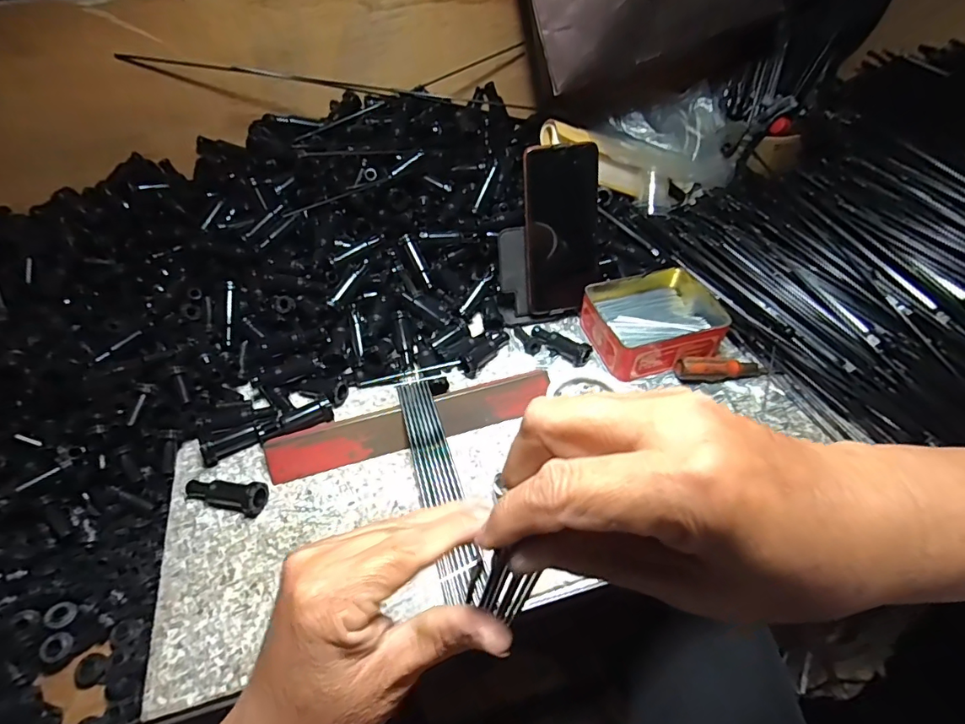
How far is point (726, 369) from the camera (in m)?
0.474
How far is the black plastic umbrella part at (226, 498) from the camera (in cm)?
41.2
